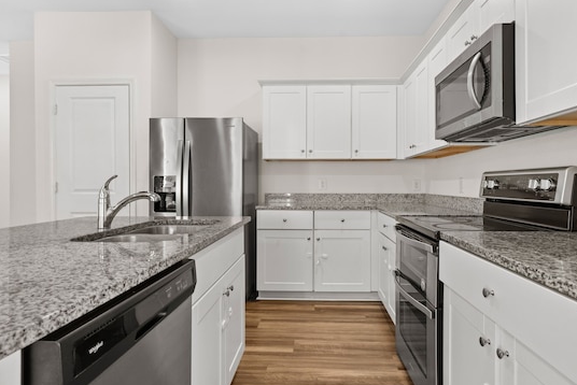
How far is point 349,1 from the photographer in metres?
3.01

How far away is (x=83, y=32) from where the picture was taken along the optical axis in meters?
3.34

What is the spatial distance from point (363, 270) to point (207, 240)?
2.23 metres

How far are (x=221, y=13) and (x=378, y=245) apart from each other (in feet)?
8.77

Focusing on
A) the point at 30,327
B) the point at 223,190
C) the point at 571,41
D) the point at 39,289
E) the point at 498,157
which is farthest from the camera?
the point at 223,190

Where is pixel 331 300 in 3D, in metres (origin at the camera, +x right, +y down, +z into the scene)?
(0.41, 1.02, 3.29)

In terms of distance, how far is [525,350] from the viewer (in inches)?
36.0

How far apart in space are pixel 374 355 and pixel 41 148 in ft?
11.5

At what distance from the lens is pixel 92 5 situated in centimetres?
321

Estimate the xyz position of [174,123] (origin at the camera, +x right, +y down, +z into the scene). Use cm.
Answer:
(-101, -62, 310)

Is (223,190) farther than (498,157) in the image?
Yes

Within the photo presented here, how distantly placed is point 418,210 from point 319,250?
3.18 ft

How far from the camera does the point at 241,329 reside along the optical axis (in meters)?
2.03

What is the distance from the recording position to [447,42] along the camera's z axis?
2.19 metres

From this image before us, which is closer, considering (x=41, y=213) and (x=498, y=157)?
(x=498, y=157)

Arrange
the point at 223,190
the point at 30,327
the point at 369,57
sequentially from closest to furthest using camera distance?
the point at 30,327 → the point at 223,190 → the point at 369,57

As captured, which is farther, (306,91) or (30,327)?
(306,91)

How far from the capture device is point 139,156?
11.0 ft

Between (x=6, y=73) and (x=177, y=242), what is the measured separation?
5.80 m

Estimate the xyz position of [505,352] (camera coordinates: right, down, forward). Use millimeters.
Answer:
(637, 468, 1004)

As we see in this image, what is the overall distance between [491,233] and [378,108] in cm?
224

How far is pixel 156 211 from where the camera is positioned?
3.15 m

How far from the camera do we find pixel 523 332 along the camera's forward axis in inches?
35.2
